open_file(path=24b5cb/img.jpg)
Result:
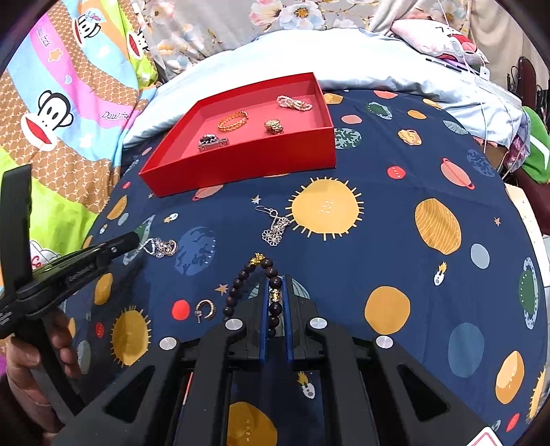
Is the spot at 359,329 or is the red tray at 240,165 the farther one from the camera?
The red tray at 240,165
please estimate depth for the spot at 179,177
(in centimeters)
23.2 cm
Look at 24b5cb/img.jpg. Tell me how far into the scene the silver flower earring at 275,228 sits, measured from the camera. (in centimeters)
18.9 cm
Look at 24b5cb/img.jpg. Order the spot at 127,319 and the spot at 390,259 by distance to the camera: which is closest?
The spot at 390,259
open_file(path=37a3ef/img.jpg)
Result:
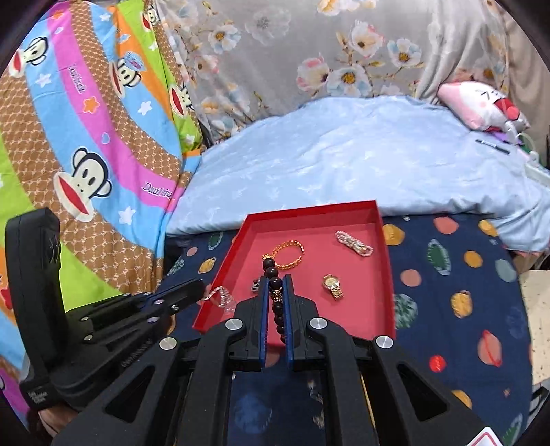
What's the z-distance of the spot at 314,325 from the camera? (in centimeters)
7.5 cm
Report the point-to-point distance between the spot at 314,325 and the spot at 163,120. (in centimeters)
91.0 cm
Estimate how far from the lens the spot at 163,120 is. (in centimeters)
68.7 cm
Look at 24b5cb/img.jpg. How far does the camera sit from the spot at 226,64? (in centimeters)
64.6 cm
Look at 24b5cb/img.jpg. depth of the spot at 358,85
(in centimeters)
31.5 cm
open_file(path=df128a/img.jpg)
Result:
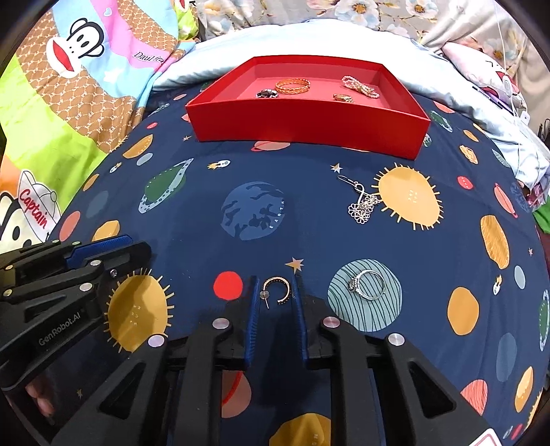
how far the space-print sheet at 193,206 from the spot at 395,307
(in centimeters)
16.9 cm
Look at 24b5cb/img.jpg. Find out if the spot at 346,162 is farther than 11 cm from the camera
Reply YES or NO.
YES
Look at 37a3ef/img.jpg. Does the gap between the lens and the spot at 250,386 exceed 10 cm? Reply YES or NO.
YES
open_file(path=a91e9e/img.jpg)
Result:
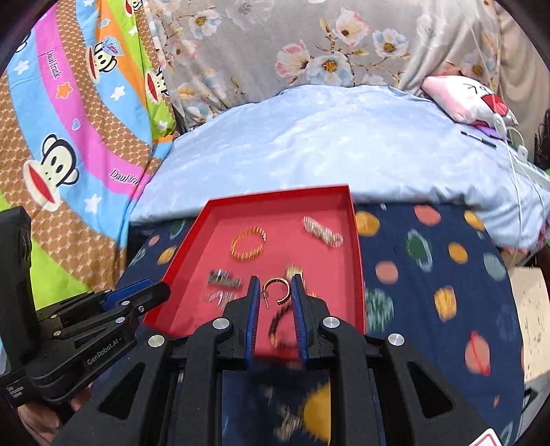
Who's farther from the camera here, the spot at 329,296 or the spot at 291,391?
The spot at 329,296
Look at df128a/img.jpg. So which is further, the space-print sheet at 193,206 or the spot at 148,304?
The space-print sheet at 193,206
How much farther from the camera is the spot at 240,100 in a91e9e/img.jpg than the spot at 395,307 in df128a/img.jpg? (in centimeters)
84.1 cm
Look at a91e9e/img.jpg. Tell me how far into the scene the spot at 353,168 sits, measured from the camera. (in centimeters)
36.3 cm
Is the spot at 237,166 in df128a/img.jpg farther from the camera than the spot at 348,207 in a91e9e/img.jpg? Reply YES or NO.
NO
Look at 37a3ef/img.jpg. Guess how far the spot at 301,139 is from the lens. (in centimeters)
70.1 cm
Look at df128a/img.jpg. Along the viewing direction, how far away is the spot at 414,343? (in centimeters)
9.6 cm
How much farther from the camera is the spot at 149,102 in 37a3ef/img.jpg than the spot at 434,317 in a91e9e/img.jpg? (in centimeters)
46.0 cm
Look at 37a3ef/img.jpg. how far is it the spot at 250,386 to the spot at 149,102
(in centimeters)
96.0 cm
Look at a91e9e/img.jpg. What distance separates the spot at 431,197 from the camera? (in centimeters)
28.4 cm
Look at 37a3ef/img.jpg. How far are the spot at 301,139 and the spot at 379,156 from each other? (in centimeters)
32.1 cm
